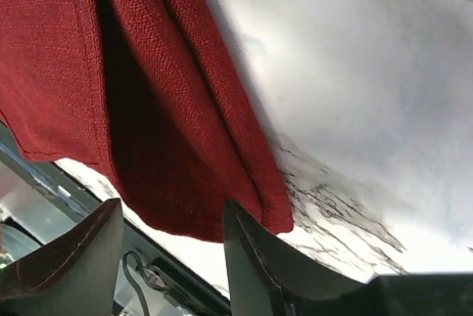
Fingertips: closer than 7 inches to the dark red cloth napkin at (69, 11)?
Yep
